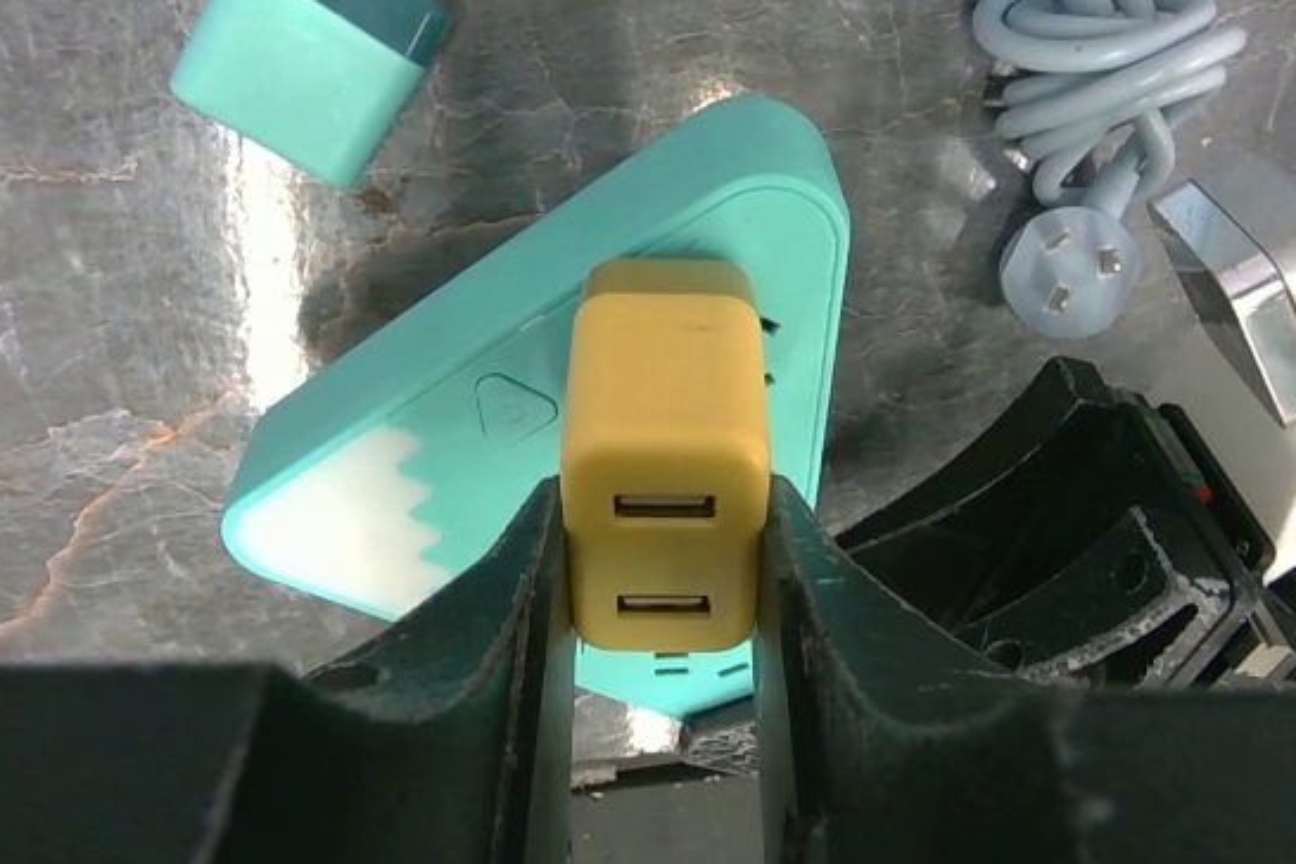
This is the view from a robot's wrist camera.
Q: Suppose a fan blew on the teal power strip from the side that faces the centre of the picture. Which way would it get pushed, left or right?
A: Left.
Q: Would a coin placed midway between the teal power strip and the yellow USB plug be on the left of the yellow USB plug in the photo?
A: Yes.
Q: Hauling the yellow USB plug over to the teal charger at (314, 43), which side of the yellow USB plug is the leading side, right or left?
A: Left.
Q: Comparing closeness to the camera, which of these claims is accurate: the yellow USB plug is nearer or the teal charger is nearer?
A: The yellow USB plug is nearer.
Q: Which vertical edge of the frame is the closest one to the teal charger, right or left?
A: Left.
